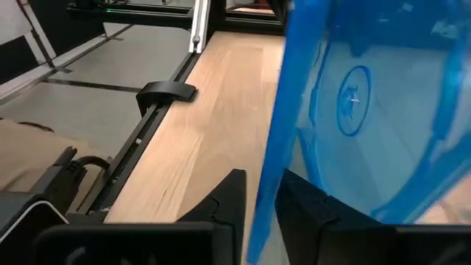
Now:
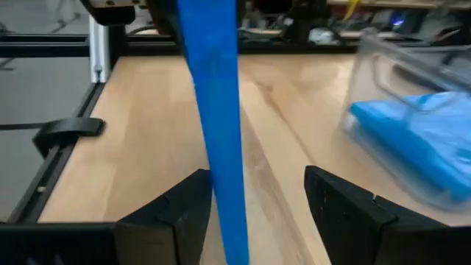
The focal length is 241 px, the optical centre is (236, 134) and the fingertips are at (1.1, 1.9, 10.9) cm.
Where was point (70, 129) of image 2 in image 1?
[167, 91]
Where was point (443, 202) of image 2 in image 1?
out of view
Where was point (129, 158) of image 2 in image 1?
[216, 129]
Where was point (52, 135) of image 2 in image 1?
[151, 94]
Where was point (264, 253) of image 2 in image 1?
out of view
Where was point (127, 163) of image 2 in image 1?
[214, 133]
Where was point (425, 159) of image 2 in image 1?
out of view
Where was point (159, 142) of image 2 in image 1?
[246, 118]
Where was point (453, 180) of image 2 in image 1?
out of view
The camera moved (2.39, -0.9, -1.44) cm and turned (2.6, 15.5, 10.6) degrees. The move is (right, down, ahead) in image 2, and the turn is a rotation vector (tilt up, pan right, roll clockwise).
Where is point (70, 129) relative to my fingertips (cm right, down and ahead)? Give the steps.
Match in image 1: (167, 91)
Lens distortion: small, but there's too little parallax to triangulate reliably
Depth ≈ 23.9 cm
Right of the camera ≈ -16.7 cm
Down from the camera ≈ -0.5 cm
From the fingertips = (right, down, depth) - fingertips = (-16.7, -0.5, 23.9) - (1.1, 1.9, 10.9) = (-17.8, -2.4, 13.0) cm
Would closing now pinch that exact spot? no
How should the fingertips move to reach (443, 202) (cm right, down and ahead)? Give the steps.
Match in image 1: out of view, so can't triangulate
Depth ≈ 19.7 cm
Right of the camera ≈ 17.2 cm
Down from the camera ≈ 5.6 cm
From the fingertips = (right, down, depth) - fingertips = (17.2, 5.6, 19.7) - (1.1, 1.9, 10.9) = (16.1, 3.7, 8.8) cm
Would closing now pinch that exact spot? no
